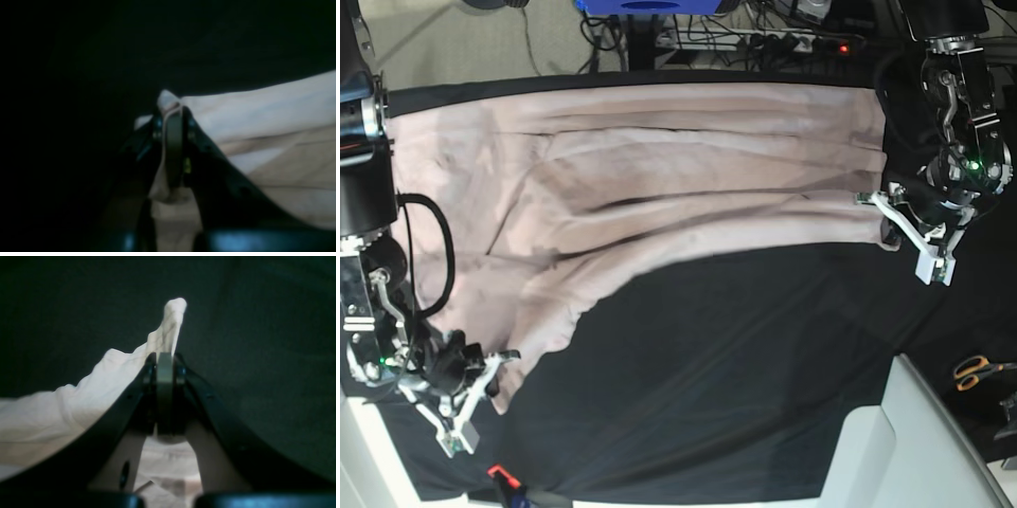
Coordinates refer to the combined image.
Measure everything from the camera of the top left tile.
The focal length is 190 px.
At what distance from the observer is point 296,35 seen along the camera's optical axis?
0.190 metres

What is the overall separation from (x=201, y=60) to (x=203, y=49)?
0.50 inches

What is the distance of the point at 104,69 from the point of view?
213 mm

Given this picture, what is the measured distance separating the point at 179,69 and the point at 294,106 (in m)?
0.119

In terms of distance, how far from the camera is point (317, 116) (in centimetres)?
18.2

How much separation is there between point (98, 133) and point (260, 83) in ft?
0.602

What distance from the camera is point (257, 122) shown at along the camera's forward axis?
6.98 inches

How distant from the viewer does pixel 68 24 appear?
0.710 ft

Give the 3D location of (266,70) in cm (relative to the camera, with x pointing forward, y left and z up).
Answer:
(19.5, -10.2, 5.7)

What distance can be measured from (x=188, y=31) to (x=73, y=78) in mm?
138

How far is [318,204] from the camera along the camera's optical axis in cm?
18.9

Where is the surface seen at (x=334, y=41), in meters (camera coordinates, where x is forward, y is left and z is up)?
(0.185, -0.166, 0.085)

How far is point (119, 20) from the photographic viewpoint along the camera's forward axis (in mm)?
210

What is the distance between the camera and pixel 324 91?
0.614 ft

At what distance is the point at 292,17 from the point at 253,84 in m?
0.076

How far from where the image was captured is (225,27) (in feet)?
0.652

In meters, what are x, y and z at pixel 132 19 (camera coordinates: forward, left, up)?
(0.209, 0.039, 0.116)

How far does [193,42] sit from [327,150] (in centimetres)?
17.7
